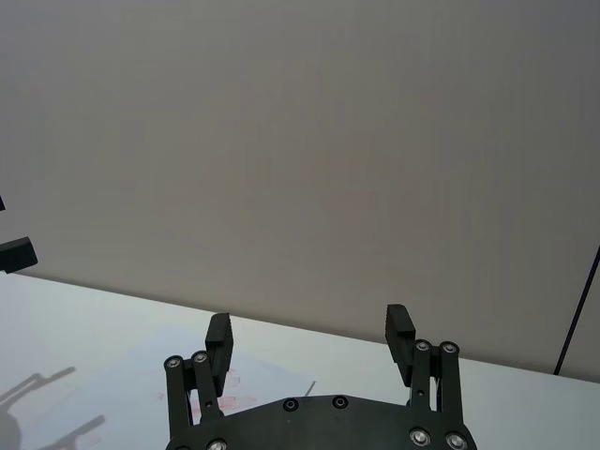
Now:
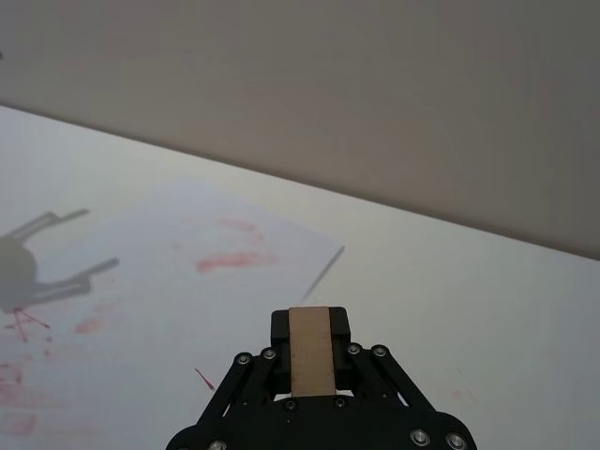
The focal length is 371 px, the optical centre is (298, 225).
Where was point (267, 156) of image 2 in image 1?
[240, 300]
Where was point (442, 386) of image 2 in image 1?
out of view
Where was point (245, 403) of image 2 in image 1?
on the gripper
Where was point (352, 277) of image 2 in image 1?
hidden
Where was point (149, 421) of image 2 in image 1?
out of view
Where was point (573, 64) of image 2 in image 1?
[464, 223]
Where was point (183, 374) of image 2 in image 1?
out of view
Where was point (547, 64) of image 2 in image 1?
[446, 223]
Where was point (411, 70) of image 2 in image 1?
[351, 230]
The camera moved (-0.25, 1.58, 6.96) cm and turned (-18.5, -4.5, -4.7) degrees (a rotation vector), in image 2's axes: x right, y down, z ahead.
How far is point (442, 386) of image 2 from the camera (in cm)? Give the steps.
Match in image 1: out of view, so can't triangulate
Estimated depth: about 26.0 cm
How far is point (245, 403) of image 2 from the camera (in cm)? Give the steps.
Match in image 1: it moves with the camera, so can't triangulate
Estimated depth: about 11.9 cm
